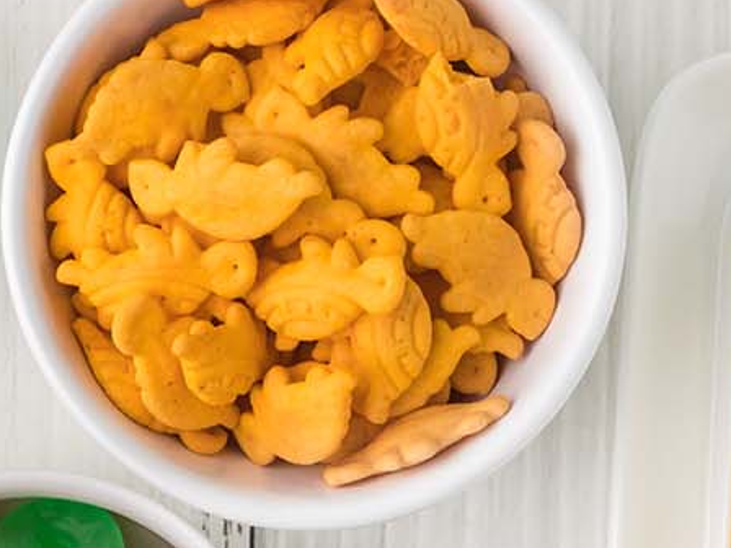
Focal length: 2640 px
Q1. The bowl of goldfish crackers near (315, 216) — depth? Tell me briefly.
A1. Estimated at 43cm.

